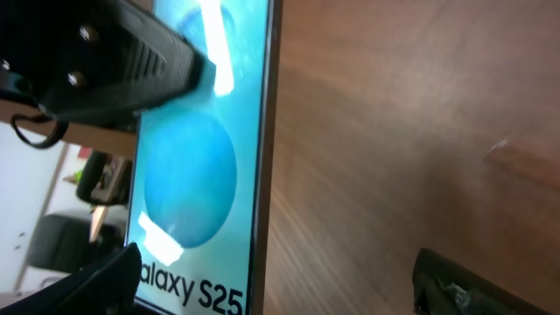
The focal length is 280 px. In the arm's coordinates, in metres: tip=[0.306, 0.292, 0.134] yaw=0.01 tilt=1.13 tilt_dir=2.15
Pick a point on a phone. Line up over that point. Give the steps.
Phone: pixel (197, 230)
Going straight down, the gripper lands at: (276, 261)
Offset right in the image ≈ -0.017 m
Offset up in the image ≈ 0.010 m
Image right, in the arm's axes = (cos(yaw), sin(yaw)) = (cos(0.01), sin(0.01)) = (1.000, 0.010)
Image up, in the arm's axes = (-sin(yaw), cos(yaw)) = (-0.010, 1.000)
Move = offset right · image right + offset up · image up = -0.017 · (1.000, 0.010) + 0.010 · (-0.010, 1.000) = (-0.017, 0.010) m
New position = tip + move = (0.306, 0.292) + (-0.017, 0.010) = (0.289, 0.302) m
Distance to move = √((-0.017)² + 0.010²) = 0.01972 m
Lined up before moving (within 0.02 m)? 0.01972 < 0.02, so yes
